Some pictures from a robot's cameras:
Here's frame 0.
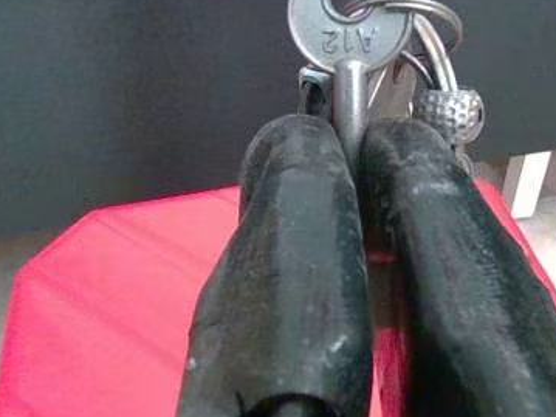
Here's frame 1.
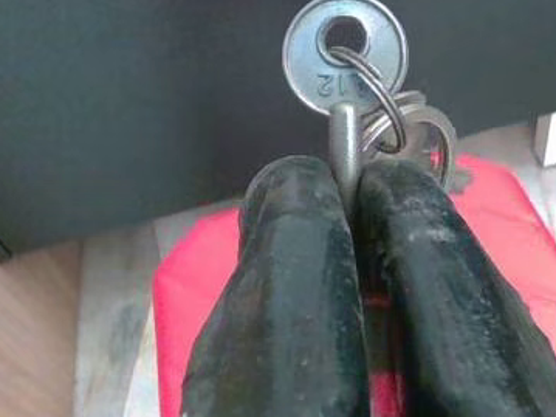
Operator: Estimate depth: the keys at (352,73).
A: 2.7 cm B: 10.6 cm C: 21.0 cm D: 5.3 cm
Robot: B
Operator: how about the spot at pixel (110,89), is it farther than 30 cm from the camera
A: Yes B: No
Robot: A
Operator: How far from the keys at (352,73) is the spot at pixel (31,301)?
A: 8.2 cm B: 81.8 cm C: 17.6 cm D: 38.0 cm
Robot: B
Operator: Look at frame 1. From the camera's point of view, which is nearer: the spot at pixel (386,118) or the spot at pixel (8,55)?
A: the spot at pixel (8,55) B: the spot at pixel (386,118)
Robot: B
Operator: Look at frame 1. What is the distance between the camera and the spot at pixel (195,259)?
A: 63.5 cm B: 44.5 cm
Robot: B
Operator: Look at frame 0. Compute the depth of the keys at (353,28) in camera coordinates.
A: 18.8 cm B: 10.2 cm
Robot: B
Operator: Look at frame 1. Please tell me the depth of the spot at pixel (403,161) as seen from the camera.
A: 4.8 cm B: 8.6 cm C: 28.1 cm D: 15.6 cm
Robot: B
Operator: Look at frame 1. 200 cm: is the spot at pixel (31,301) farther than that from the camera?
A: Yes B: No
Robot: B
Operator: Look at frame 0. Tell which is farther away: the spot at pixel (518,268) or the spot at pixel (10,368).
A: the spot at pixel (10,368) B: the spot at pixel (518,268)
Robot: A
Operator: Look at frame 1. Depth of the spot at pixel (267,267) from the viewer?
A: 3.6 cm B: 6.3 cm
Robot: B
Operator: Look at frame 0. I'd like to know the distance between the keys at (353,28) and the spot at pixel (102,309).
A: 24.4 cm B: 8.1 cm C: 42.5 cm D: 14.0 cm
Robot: A
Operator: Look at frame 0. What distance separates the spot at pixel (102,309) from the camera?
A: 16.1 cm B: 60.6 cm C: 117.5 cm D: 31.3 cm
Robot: D
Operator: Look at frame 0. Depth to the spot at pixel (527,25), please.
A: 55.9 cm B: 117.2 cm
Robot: A
